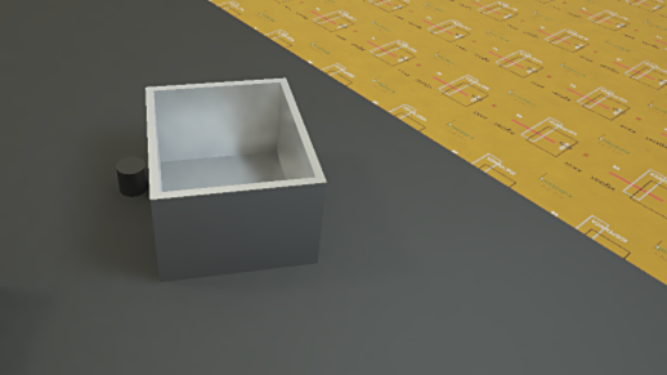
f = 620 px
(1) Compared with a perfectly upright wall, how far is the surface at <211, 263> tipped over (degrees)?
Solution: 0
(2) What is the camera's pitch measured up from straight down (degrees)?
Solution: 50
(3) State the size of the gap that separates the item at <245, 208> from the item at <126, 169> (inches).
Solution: 0.2
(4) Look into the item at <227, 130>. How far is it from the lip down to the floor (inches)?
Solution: 2.6
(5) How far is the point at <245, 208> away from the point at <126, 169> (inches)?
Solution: 4.8
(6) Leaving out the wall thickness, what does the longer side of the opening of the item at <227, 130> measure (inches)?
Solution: 4.4
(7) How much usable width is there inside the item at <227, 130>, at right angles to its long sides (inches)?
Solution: 3.7
